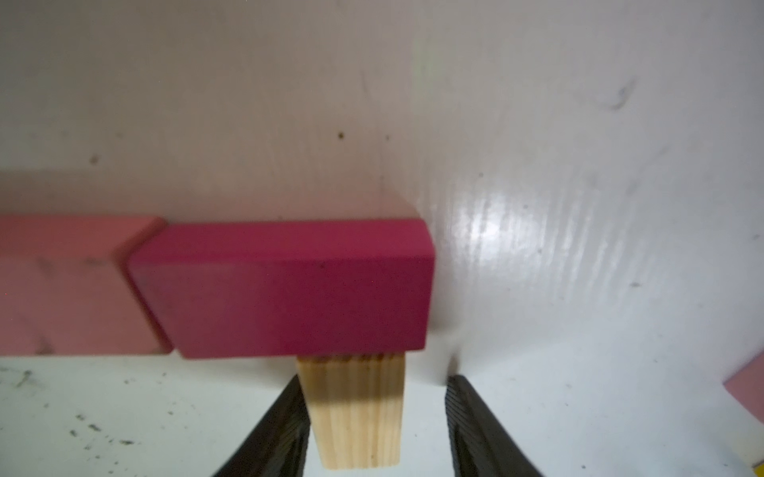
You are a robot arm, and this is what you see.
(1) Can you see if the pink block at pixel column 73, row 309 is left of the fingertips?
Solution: Yes
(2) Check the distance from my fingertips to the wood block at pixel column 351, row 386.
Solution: Approx. 2.6 cm
